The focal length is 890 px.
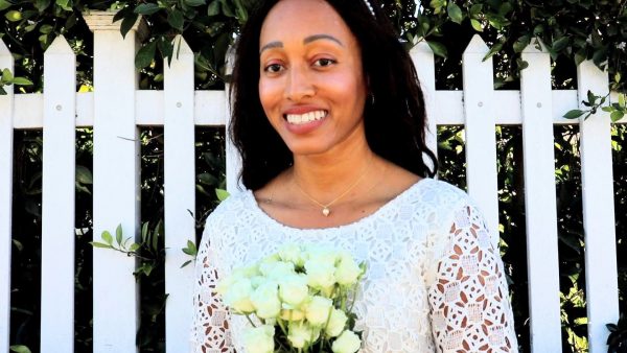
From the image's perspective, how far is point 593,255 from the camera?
2.51 metres

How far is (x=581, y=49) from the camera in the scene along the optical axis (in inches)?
98.2

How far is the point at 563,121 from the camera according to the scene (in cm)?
252

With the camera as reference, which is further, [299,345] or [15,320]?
[15,320]

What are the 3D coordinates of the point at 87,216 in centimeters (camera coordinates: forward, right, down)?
(274, -70, 12)

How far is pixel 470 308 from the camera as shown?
1.68 m

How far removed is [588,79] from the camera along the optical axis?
2.53 metres

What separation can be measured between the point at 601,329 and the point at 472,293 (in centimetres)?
101

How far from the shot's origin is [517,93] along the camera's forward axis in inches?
99.0

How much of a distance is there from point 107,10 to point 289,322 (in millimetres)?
1368

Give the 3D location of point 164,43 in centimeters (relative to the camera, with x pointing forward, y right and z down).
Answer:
(242, -40, -36)

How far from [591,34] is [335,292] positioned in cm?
141

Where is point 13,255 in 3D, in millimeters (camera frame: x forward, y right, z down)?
(2641, -893, 234)

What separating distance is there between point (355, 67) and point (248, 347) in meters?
0.65

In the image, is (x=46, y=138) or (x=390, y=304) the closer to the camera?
(x=390, y=304)

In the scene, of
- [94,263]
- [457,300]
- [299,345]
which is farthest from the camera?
[94,263]

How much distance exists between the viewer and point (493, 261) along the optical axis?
67.5 inches

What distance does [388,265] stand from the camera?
1.74 metres

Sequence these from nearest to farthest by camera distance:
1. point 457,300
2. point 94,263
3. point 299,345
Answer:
point 299,345, point 457,300, point 94,263

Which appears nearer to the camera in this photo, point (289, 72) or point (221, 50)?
point (289, 72)

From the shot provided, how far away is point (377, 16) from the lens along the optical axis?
1871 mm

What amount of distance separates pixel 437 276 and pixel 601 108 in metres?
1.02

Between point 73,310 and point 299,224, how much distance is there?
3.02 ft
